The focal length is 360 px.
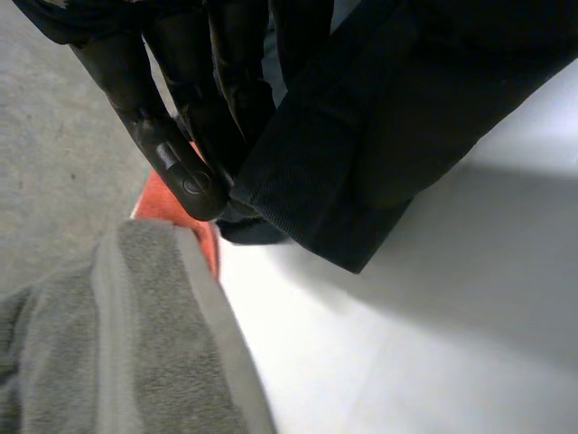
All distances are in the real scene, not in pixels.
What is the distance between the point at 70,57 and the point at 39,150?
14.3cm

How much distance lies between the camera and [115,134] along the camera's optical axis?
0.560m

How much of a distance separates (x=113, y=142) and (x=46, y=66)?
0.130m

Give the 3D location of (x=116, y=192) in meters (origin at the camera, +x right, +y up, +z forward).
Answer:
(-0.284, 0.046, 0.580)

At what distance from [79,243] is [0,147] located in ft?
0.564

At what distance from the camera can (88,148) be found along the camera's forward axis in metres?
0.546

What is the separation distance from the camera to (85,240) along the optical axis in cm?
57.1

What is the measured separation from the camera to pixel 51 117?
1.681 ft

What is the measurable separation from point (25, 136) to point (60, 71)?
0.345 ft

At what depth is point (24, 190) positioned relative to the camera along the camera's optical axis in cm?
51.4

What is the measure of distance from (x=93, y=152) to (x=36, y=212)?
0.121 metres

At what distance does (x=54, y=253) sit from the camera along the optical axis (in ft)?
1.811

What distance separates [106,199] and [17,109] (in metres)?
0.167

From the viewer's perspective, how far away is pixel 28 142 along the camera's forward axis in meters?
0.505

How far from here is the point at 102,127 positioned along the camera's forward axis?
0.549 meters

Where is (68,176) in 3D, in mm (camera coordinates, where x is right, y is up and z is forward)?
(-340, 66, 539)

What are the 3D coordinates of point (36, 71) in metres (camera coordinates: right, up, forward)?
(-0.355, 0.208, 0.492)

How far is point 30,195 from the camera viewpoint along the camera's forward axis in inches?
20.43
